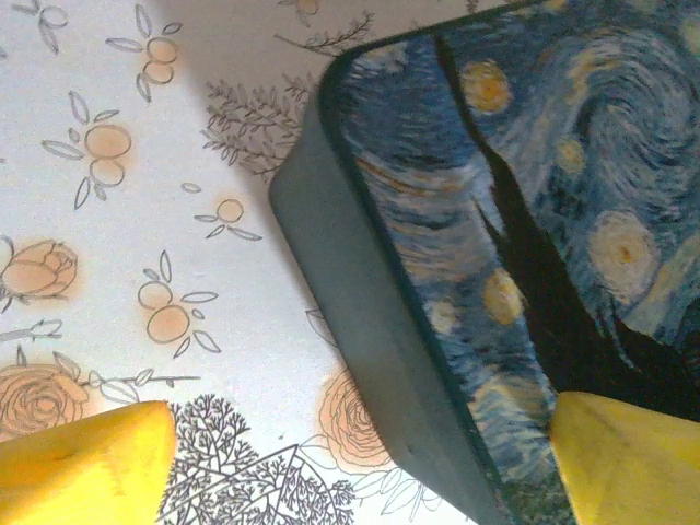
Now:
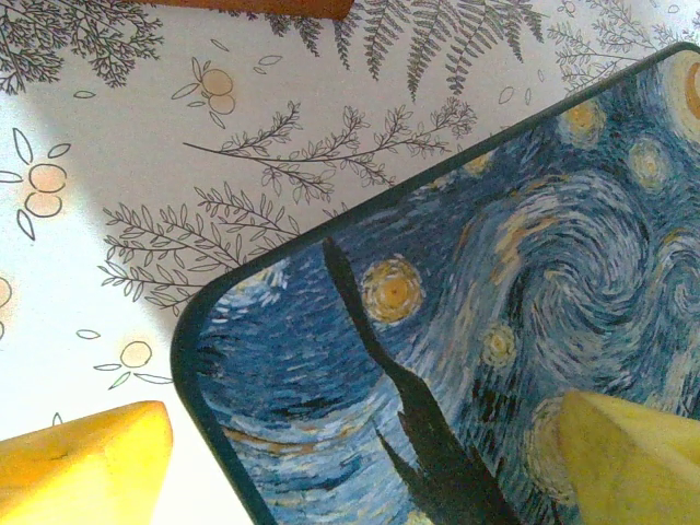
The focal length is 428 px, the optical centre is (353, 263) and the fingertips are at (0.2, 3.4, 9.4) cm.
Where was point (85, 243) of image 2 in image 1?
[191, 109]
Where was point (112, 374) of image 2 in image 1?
[210, 225]
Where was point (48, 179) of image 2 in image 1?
[163, 52]
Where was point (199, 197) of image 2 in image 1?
[287, 83]
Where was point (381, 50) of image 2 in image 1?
out of view
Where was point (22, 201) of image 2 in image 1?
[141, 67]
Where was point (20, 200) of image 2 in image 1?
[139, 66]
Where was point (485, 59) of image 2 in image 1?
out of view
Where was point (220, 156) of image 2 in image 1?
[305, 51]
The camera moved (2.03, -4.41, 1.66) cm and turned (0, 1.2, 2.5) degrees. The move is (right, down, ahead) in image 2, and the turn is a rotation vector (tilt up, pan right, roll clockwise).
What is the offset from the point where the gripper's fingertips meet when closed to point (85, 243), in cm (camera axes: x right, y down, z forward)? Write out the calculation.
Same point in image 1: (191, 109)
Lens distortion: small
Corrected for the turn = (191, 109) rotated by (0, -1.2, -2.5) degrees = (174, 115)
Disparity in y = 115 - 243 = -128 px
Pixels from centre = 115 - 263 = -148 px
Depth = (focal length · move down - pixels from centre · move ahead) / disparity = (428 · (-4.41) - (-148) · 1.66) / (-128) = (-1887.48 - (-245.68)) / (-128) = -1641.8 / (-128) = 12.8 cm
Right of the camera = (x - centre x) · depth / focal length = (85 - 353) · 12.8 / 428 = -8.0 cm
Down from the camera = (y - centre y) · depth / focal length = (243 - 263) · 12.8 / 428 = -0.6 cm
Offset = (right, down, depth) - fingertips = (-8.0, -0.6, 12.8) - (0.2, 3.4, 9.4) = (-8.2, -4.0, 3.4) cm
Would the fingertips close on that exact spot? no
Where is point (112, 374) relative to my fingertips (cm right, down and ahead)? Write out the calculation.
Same point in image 1: (210, 225)
Lens distortion: small
Corrected for the turn = (210, 225) rotated by (0, -1.2, -2.5) degrees = (198, 231)
Disparity in y = 231 - 374 = -143 px
Pixels from centre = 231 - 263 = -32 px
Depth = (focal length · move down - pixels from centre · move ahead) / disparity = (428 · (-4.41) - (-32) · 1.66) / (-143) = (-1887.48 - (-53.12)) / (-143) = -1834.36 / (-143) = 12.8 cm
Right of the camera = (x - centre x) · depth / focal length = (112 - 353) · 12.8 / 428 = -7.2 cm
Down from the camera = (y - centre y) · depth / focal length = (374 - 263) · 12.8 / 428 = 3.3 cm
Offset = (right, down, depth) - fingertips = (-7.2, 3.3, 12.8) - (0.2, 3.4, 9.4) = (-7.4, -0.1, 3.4) cm
Would the fingertips close on that exact spot? no
